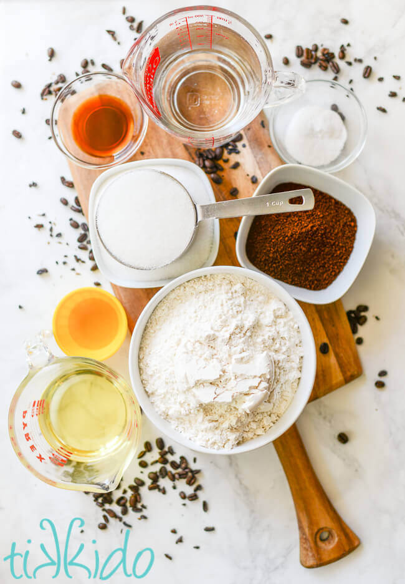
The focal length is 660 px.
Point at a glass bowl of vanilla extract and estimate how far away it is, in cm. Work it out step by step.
Location: (98, 120)
Opposite edges: (84, 74), (113, 165)
Apparent size = √((113 − 84)² + (165 − 74)²) = 96 px
Actual size ≈ 8.2 cm
Distance = focal length × actual size ÷ apparent size = 660 × 8.2 ÷ 96 = 56.4 cm
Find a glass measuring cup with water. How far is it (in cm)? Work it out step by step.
Location: (205, 75)
Opposite edges: (126, 57), (301, 92)
Apparent size = √((301 − 126)² + (92 − 57)²) = 178 px
Actual size ≈ 14.5 cm
Distance = focal length × actual size ÷ apparent size = 660 × 14.5 ÷ 178 = 53.8 cm
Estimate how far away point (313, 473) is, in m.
0.589
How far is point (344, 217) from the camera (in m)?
0.577
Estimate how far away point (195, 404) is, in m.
0.512
